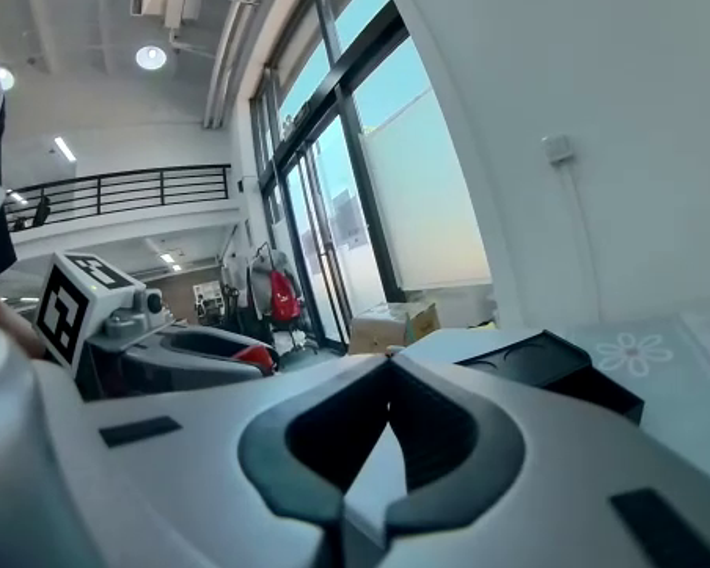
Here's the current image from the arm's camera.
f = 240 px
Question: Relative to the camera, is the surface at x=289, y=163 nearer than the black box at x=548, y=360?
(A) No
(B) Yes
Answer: A

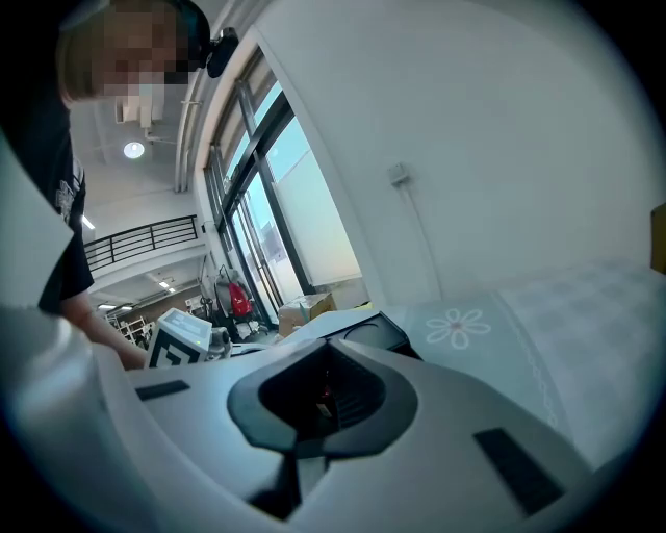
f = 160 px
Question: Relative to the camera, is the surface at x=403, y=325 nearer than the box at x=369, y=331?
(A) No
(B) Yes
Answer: A

